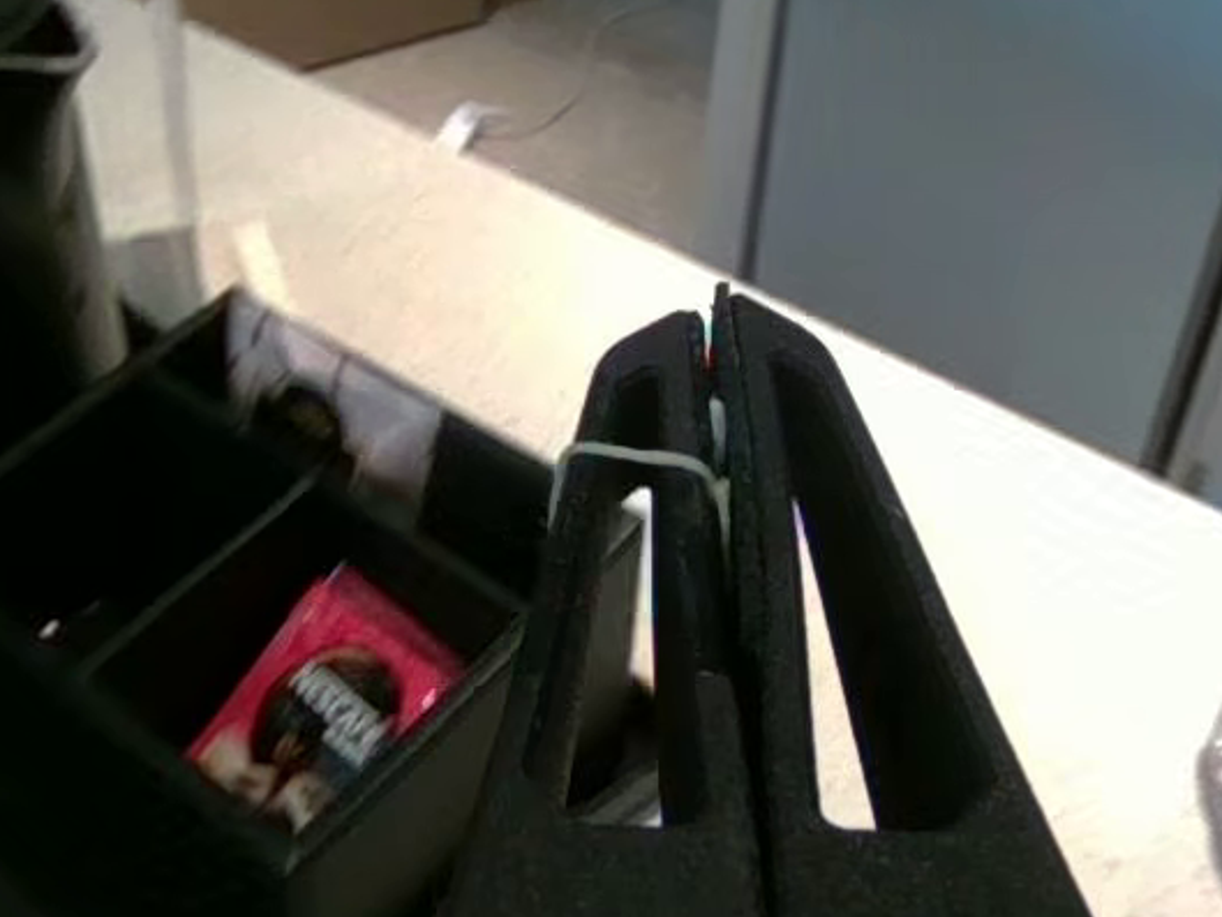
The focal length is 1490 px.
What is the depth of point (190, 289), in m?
0.619
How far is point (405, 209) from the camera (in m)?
0.702
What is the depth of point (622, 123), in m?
2.730
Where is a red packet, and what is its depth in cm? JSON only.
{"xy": [354, 671], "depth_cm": 37.9}
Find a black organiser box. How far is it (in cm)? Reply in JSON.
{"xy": [107, 567], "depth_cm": 45.3}
